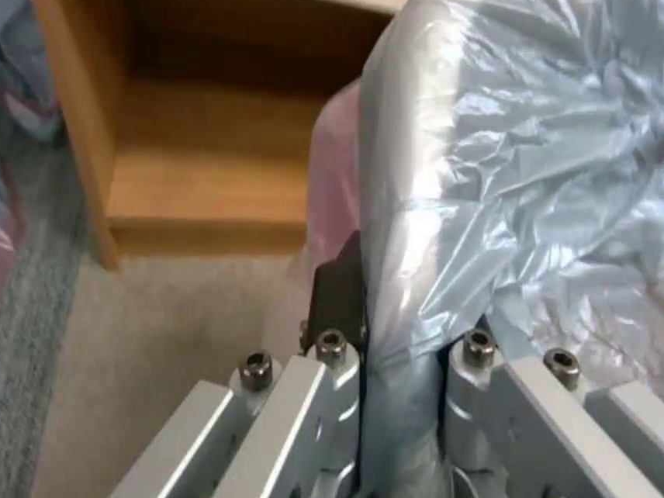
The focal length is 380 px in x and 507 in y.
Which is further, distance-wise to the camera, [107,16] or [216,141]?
[216,141]

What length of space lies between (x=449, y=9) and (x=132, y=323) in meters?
0.435

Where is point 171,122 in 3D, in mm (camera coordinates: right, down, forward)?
(-210, -125, 507)

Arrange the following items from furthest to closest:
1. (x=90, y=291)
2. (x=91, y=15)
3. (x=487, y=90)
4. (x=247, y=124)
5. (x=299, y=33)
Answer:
(x=299, y=33)
(x=247, y=124)
(x=90, y=291)
(x=91, y=15)
(x=487, y=90)

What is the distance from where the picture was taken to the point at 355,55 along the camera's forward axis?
67.8cm

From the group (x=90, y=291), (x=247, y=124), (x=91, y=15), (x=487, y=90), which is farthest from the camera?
(x=247, y=124)

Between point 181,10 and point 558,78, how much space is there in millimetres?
600

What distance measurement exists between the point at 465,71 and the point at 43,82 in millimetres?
595

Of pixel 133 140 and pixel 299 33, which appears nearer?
pixel 133 140

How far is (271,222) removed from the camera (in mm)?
470

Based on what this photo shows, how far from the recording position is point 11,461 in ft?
1.166

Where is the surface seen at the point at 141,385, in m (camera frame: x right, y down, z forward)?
(-0.201, 0.108, 0.409)

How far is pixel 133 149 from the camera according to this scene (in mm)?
469

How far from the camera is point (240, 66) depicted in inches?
23.77

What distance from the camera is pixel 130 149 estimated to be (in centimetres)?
46.8

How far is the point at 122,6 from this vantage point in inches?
19.41

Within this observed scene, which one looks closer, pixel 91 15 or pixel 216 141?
pixel 91 15

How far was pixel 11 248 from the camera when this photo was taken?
447 millimetres

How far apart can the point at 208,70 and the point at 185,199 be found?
20.4cm

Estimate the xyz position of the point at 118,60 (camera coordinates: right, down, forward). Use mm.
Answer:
(-258, -171, 470)

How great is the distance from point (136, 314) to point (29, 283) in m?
0.117

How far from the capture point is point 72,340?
41.7 cm

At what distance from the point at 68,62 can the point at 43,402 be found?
0.247 m
